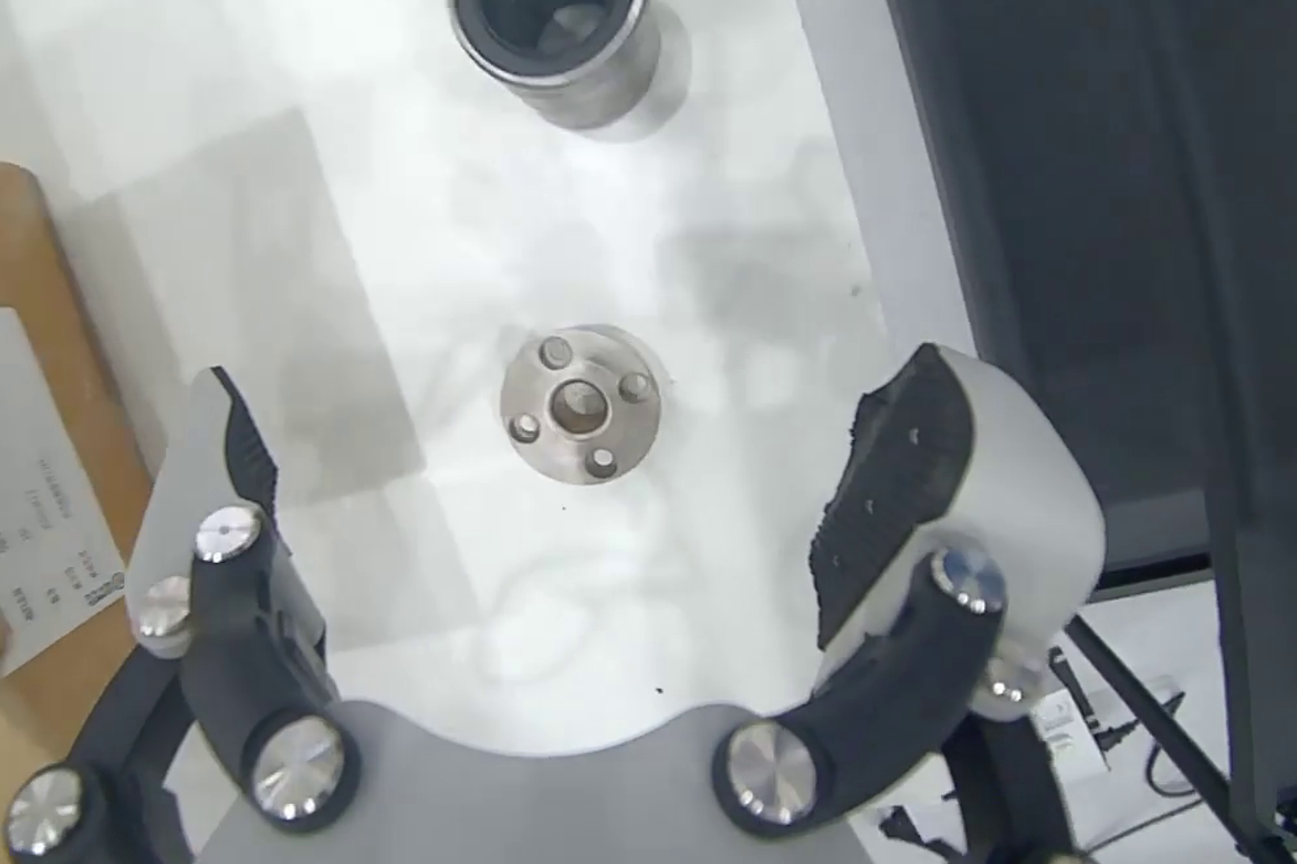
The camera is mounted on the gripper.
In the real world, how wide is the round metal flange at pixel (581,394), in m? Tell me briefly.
roughly 0.057 metres
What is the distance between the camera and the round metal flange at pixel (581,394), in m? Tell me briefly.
Close to 0.219 metres.
